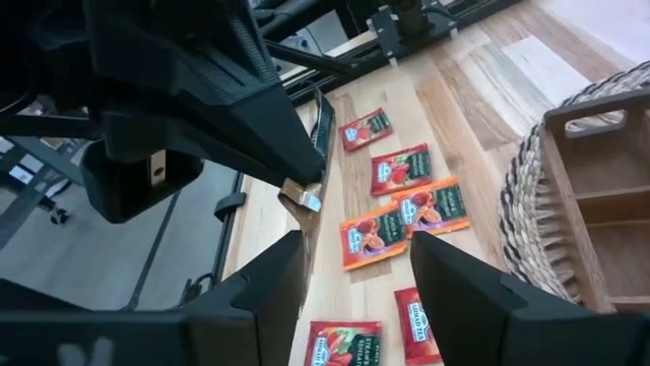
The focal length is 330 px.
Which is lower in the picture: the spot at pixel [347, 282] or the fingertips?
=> the spot at pixel [347, 282]
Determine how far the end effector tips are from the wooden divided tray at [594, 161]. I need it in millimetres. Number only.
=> 291
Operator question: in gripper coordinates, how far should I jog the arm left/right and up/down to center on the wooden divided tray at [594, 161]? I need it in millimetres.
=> right by 226; down by 25
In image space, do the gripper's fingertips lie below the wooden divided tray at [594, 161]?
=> yes
